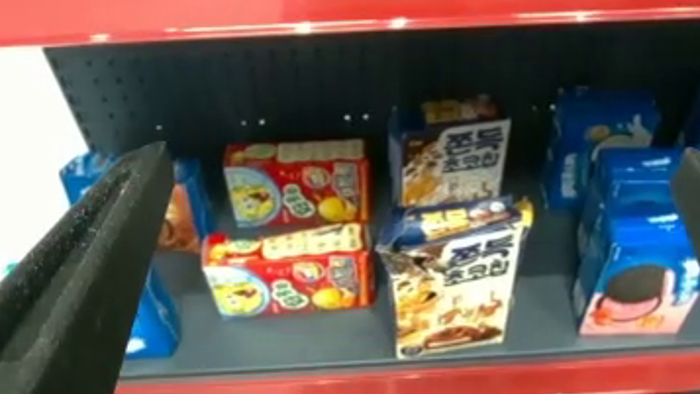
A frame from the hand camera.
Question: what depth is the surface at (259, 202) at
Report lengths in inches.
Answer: 28.2 inches

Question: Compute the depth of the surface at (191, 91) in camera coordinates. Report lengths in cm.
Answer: 72.2 centimeters

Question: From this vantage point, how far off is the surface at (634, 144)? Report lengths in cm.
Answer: 65.9 centimeters

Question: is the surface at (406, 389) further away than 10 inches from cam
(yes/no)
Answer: Yes

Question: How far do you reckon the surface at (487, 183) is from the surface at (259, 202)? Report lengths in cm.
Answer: 24.7 centimeters

